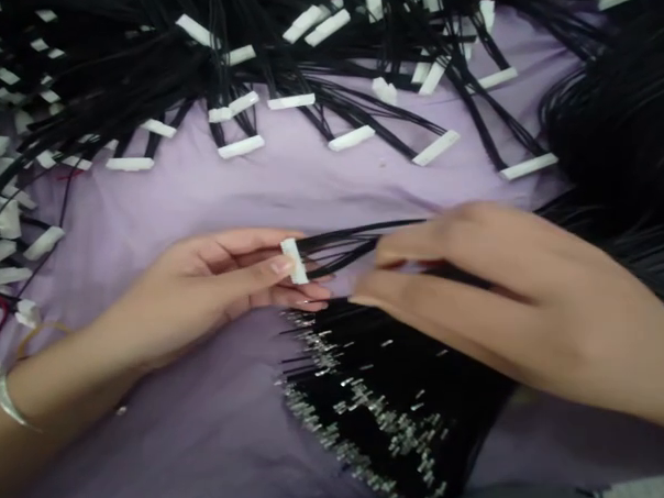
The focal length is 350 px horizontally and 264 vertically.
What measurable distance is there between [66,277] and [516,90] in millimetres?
346

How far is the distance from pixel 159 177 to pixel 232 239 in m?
0.09

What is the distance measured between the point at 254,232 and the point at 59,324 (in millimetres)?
151

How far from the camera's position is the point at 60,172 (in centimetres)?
20.7

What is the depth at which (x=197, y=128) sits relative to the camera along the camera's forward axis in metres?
0.23

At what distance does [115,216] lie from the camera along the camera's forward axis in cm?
20.6

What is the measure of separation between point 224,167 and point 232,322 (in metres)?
0.14

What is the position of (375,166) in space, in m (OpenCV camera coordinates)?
(0.028, -0.075, 0.240)

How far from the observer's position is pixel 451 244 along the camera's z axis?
0.12 metres

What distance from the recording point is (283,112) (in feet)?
0.78

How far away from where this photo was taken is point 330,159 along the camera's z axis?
237 mm

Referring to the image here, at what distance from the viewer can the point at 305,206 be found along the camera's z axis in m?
0.23

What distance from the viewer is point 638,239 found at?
0.22 metres

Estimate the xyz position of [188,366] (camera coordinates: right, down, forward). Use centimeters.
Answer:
(-8.8, 9.5, 20.6)

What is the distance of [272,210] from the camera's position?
225 mm

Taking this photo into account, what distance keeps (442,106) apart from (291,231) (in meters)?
0.17

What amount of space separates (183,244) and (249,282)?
0.147ft

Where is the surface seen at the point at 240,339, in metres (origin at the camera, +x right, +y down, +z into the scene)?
(-0.056, 0.072, 0.210)
